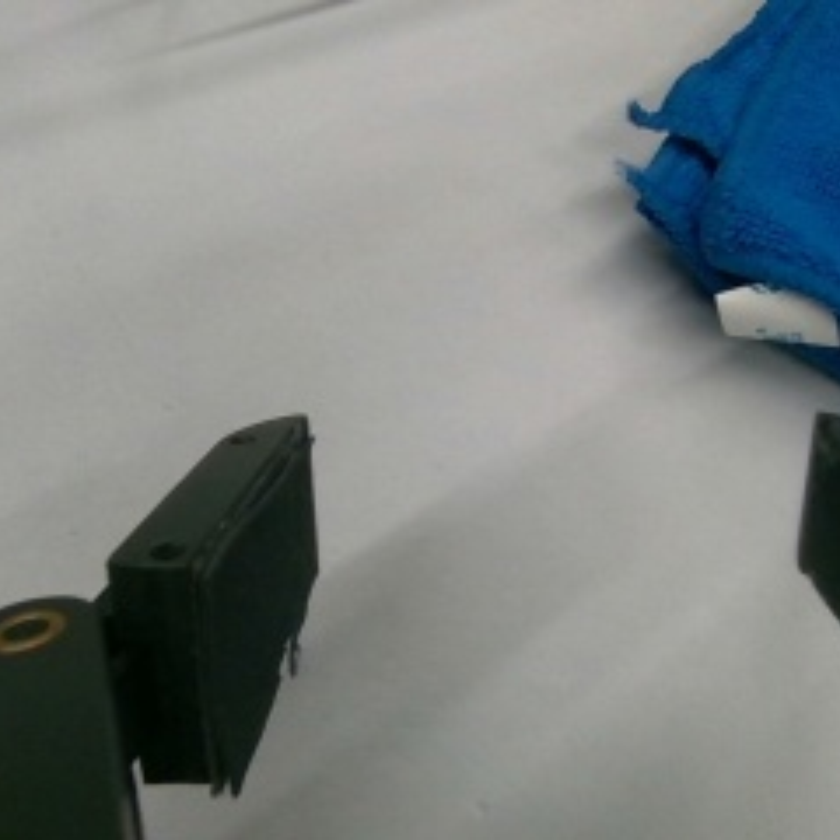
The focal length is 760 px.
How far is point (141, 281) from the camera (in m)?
0.15
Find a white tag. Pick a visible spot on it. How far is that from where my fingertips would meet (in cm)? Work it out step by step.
Where the fingertips would meet: pixel (545, 470), depth ≈ 11.4 cm
White tag: pixel (764, 313), depth ≈ 15.8 cm
Forward = object depth − fingertip depth = 15.8 − 11.4 = 4.4 cm
Right of the fingertips ≈ 5.0 cm
Down from the fingertips ≈ -3.0 cm
Straight-line distance = √(forward² + right² + down²) = √(4.4² + 5.0² + (-3.0)²) = 7.3 cm
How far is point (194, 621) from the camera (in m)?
0.06
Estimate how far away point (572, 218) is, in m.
0.18
